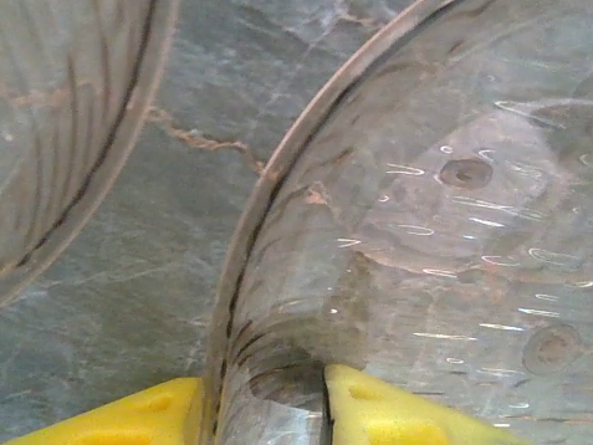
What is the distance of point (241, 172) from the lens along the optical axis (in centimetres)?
7.7

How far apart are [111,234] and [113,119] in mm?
19

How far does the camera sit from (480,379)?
0.10 meters

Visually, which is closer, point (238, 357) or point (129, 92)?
point (129, 92)

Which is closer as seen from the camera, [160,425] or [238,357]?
[160,425]

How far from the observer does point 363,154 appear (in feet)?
0.26

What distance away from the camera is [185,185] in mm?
76

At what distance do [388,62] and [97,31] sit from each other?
42 mm

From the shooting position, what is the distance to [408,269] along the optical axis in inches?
3.54

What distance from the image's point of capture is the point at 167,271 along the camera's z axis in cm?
8.1

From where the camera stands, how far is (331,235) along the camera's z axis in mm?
84

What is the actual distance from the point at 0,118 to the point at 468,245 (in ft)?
0.26

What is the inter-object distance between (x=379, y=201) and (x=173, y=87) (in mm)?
38

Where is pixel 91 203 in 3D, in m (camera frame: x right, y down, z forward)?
(-0.032, -0.003, 0.074)

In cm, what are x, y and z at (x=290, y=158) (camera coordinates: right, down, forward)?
(-0.1, -1.0, 7.8)

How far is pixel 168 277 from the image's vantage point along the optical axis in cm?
8.2

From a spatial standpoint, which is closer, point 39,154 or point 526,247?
point 39,154

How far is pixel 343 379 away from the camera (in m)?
0.09

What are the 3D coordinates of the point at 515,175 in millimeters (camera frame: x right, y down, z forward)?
(37, -8, 87)

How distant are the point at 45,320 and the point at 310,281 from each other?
0.05 meters

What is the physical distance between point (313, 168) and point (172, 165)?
2.2cm
